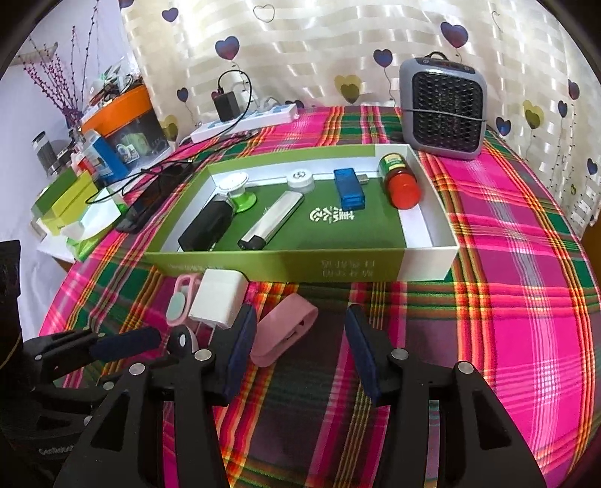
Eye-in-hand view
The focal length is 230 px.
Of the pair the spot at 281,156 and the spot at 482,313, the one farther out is the spot at 281,156.
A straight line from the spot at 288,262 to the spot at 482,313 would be 14.1 cm long.
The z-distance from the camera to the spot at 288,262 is 14.8 cm.
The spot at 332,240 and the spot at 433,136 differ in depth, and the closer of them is the spot at 332,240.
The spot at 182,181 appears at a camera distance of 33.2 cm.
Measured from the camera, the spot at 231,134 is 44.8 cm away.
